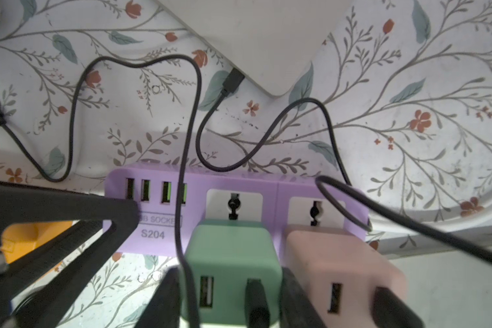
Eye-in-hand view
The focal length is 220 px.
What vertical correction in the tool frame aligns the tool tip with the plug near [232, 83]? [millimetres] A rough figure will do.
up by 63 mm
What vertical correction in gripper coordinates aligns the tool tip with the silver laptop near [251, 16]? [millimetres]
up by 101 mm
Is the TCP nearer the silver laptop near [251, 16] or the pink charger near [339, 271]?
the pink charger
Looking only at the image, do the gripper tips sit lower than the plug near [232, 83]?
yes
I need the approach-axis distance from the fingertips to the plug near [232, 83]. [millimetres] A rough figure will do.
95 mm
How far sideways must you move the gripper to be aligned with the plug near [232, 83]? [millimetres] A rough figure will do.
right by 1 mm
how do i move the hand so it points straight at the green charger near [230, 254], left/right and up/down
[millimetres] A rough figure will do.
left by 0 mm; up by 15 mm
